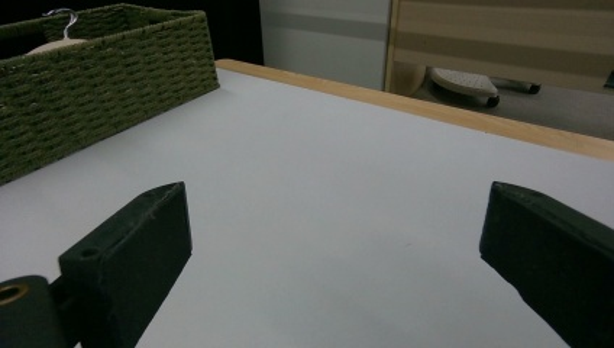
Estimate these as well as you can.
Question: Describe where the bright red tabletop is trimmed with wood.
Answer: The tabletop is actually white or pale grey, and its wooden trim runs along the far edge.

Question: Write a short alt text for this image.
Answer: A woven basket sits at the left of a pale table with wooden edging, seen between two dark gripper fingers.

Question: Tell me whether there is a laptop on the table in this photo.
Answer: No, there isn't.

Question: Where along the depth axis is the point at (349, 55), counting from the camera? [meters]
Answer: 1.548 m from the camera.

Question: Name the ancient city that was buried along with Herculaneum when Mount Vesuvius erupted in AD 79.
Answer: The city of Pompeii was buried along with Herculaneum in that eruption.

